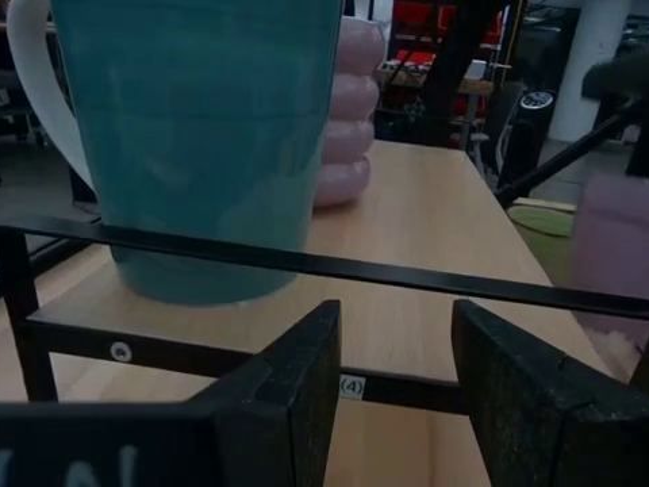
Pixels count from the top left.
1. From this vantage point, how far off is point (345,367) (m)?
0.144 m or so.
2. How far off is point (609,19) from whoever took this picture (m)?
4.455 m, roughly.
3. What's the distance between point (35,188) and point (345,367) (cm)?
I get 380.4 cm.
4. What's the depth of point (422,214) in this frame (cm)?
Estimated at 29.1 cm.
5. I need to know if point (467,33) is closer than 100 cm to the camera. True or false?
True
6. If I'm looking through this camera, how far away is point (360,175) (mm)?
268 mm, roughly.
